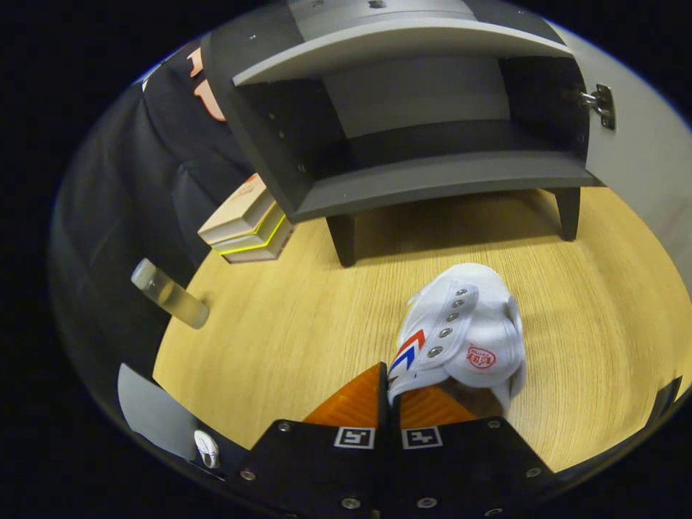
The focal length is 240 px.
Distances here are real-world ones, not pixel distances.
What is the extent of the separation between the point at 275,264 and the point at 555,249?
40.9 cm

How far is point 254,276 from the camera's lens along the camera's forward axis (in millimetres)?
390

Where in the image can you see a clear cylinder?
(170,293)

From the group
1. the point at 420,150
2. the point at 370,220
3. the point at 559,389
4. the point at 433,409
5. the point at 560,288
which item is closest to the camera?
the point at 433,409

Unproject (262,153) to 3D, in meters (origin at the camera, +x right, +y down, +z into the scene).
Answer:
(-0.088, -0.119, 0.203)

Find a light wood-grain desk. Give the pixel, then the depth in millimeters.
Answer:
[283,325], 293 millimeters

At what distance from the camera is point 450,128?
0.964 feet

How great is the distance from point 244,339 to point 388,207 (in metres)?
0.32

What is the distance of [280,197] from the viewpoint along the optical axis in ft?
0.76

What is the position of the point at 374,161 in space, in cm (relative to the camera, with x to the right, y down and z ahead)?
(3.1, -14.2, 27.2)

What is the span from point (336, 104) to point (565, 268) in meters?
0.47

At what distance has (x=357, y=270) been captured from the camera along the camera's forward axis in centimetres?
30.3

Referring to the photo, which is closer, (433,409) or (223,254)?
(433,409)

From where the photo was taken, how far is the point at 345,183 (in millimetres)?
251

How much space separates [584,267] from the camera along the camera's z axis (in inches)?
6.57

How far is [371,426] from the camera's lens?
7.4 cm

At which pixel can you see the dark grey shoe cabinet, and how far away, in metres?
(427, 181), 0.198 metres

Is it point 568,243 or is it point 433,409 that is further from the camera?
point 568,243

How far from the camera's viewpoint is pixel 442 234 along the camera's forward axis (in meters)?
0.28
